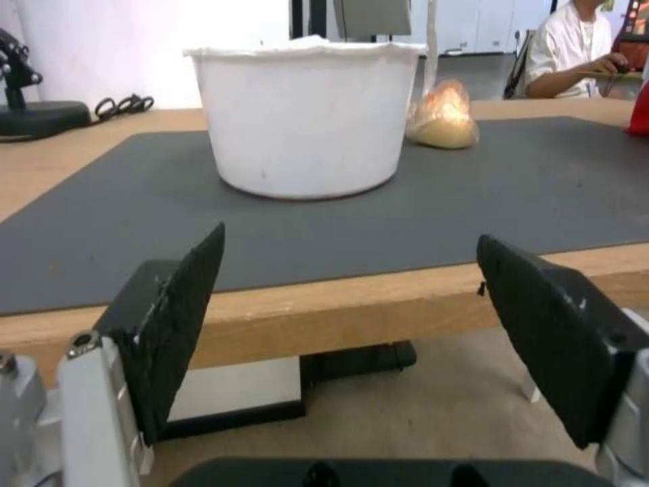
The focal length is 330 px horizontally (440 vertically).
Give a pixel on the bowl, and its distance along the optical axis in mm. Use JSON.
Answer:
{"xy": [304, 122], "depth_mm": 262}

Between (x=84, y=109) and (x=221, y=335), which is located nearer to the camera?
(x=221, y=335)

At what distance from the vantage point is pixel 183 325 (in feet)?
0.327

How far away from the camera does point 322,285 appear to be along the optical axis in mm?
205

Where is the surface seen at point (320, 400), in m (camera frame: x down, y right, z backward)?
(0.402, -0.010, -1.153)

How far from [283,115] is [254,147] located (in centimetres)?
3.7

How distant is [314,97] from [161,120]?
48.5cm

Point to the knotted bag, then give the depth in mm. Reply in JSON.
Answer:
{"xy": [443, 118], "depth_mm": 420}

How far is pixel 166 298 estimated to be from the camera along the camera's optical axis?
9.1 centimetres

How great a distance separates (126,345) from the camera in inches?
3.10

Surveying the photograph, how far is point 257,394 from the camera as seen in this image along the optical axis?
3.467 feet

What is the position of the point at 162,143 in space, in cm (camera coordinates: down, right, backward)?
(-11.1, -22.8, -45.8)

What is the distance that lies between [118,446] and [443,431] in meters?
1.169

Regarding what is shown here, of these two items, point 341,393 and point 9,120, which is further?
point 341,393

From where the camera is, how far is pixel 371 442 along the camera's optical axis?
3.391 ft

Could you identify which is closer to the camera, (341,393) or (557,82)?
(341,393)

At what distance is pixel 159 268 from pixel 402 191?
25.6 cm

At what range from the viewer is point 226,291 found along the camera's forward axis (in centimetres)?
19.9

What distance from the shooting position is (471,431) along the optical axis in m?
1.065
